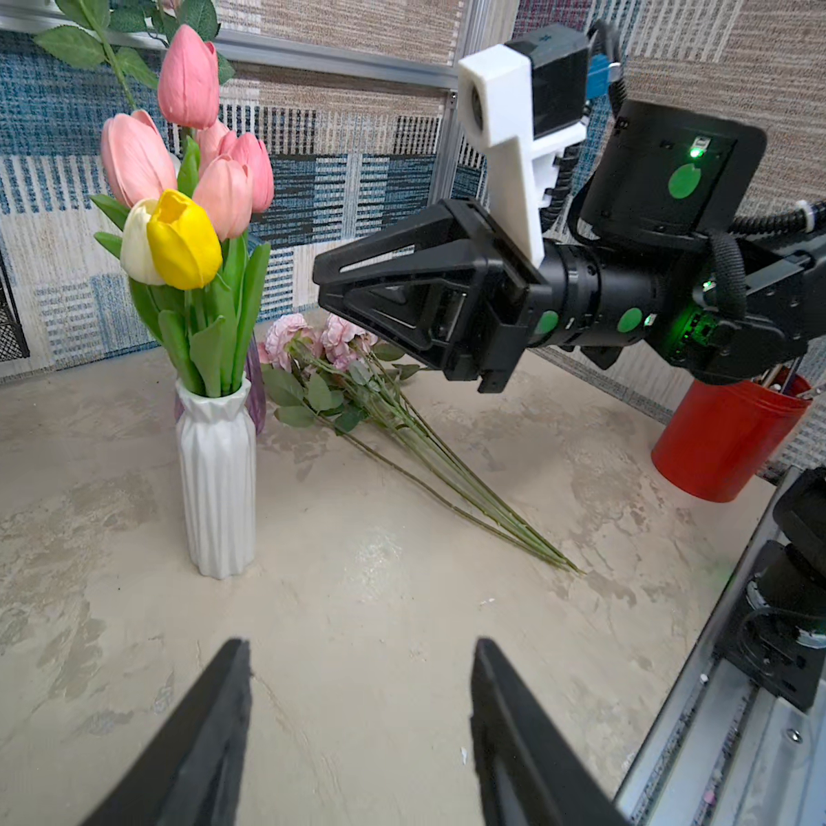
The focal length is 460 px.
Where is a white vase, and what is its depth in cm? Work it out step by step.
Position in the image: (214, 428)
Edges: (183, 482), (255, 476)
Span in the image = sqrt((255 - 183)^2 + (482 - 476)^2) = 72 px
Real span: about 5.4 cm
Depth = focal length * real span / span in the image = 460 * 5.4 / 72 = 34.5 cm
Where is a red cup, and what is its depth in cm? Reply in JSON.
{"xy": [723, 434], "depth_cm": 55.3}
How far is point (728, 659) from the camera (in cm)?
41.9
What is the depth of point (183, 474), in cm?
35.8
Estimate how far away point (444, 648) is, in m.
0.395
